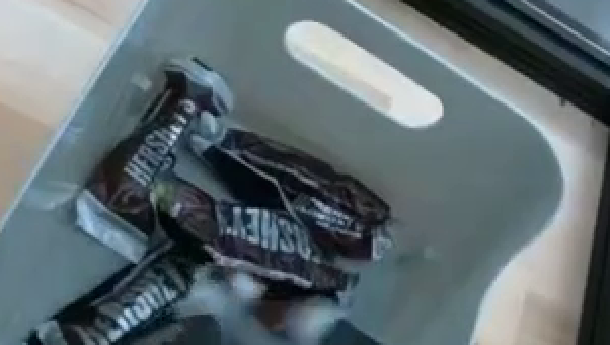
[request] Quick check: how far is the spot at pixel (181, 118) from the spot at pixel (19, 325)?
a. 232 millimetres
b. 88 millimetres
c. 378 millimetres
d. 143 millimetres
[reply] b
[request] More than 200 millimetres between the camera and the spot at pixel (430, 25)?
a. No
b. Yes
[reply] b
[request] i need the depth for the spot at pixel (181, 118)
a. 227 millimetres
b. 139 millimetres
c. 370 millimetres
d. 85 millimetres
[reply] a
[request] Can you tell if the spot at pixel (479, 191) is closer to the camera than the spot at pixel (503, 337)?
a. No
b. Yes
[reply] b
